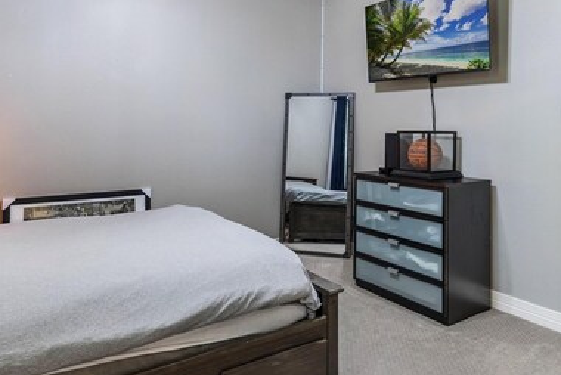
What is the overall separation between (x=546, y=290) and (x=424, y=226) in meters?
0.78

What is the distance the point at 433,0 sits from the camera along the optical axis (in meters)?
2.79

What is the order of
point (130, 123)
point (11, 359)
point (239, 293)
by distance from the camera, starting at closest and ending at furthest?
point (11, 359) → point (239, 293) → point (130, 123)

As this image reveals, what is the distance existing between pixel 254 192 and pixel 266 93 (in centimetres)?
91

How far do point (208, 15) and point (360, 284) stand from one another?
2480 mm

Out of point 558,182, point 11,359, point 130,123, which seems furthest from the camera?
point 130,123

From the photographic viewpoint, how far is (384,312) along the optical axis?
9.20 ft

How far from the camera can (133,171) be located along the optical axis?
338 cm

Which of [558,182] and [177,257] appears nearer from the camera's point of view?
[177,257]

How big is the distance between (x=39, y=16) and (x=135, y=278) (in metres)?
2.34

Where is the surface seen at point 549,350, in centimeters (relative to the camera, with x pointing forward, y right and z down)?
(232, 141, 84)

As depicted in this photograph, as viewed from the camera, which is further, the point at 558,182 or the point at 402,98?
the point at 402,98

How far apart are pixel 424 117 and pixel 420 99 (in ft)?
0.48

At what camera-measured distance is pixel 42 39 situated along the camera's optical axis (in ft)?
9.60

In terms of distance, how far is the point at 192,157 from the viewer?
11.9 ft

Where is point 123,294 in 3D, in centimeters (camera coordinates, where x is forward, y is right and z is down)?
(145, -50, 33)

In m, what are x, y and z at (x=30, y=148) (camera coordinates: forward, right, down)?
(3.00, -1.71, -0.28)

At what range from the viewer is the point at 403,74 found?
10.4 feet

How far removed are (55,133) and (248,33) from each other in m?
1.78

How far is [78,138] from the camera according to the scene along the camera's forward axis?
10.3 feet

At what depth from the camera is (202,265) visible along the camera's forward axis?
1.63 m

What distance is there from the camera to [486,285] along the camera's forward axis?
2837 mm

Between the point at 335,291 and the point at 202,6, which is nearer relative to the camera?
the point at 335,291
